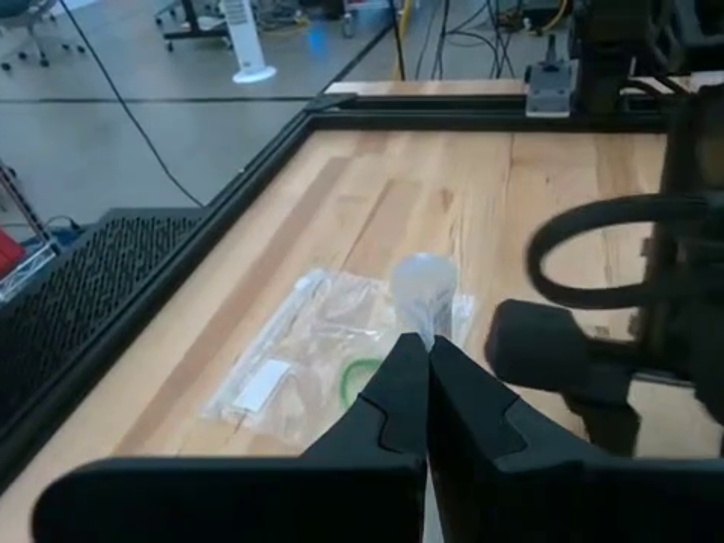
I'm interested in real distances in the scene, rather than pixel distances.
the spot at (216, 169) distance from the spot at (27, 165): 1.24 m
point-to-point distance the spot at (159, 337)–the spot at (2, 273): 0.94 m
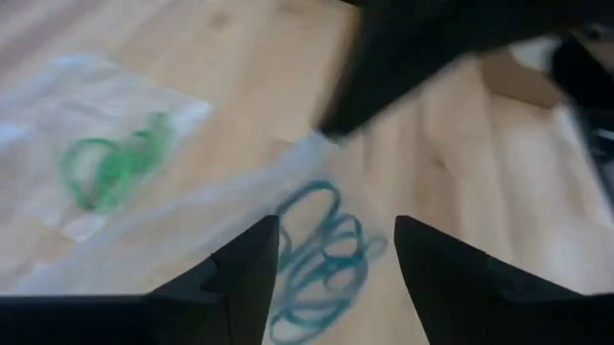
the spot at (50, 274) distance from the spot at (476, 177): 0.38 m
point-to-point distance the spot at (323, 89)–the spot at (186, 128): 0.16 m
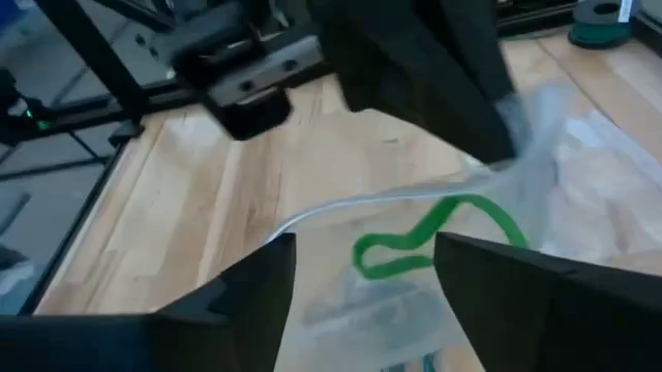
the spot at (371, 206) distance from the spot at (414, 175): 0.06 m
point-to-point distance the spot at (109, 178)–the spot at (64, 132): 0.21 m
